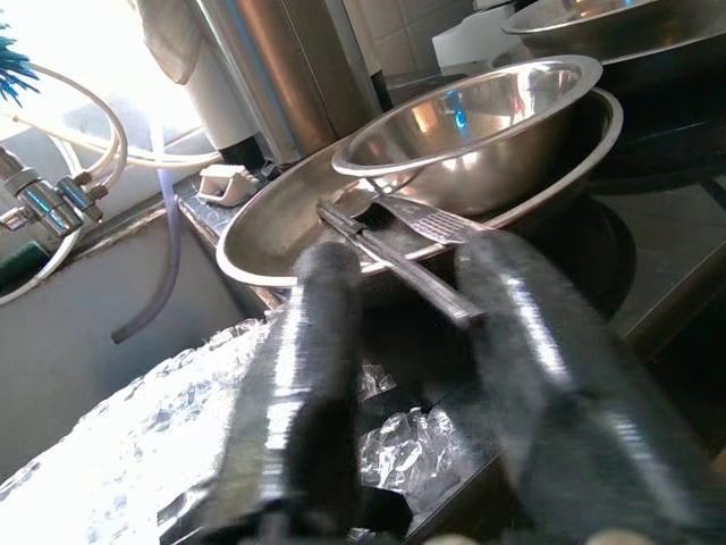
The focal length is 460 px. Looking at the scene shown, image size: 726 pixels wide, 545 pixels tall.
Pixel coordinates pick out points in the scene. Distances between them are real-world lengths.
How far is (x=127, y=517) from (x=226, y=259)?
11.2 cm

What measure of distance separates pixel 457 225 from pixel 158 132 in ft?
1.521

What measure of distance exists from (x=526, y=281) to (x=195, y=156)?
0.496 meters

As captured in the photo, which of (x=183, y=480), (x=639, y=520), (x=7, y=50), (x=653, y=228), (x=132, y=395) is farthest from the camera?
(x=7, y=50)

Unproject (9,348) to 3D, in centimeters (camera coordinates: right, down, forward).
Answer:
(-37.6, 8.8, 47.8)

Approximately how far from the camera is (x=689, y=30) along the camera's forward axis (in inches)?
8.89

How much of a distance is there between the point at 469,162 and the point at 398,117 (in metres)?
0.089

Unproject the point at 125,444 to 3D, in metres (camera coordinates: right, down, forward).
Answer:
(-0.066, 0.050, 0.125)

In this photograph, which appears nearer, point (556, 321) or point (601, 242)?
point (556, 321)

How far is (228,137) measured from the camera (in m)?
0.454

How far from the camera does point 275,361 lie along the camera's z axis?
6.4 centimetres

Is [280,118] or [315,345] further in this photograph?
[280,118]

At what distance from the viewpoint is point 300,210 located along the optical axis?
262mm

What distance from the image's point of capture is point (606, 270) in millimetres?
157

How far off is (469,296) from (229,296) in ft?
1.717

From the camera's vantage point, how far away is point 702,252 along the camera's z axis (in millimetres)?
150

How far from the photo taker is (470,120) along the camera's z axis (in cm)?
22.8

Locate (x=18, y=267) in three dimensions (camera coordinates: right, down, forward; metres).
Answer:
(-0.353, 0.002, 0.461)

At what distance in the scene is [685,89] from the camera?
0.734 feet

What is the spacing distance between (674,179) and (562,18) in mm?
178

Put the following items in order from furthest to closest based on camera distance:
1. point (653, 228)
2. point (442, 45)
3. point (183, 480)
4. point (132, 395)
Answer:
1. point (442, 45)
2. point (653, 228)
3. point (132, 395)
4. point (183, 480)

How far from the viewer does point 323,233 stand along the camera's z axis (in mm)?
246

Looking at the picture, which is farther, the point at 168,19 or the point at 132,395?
the point at 168,19
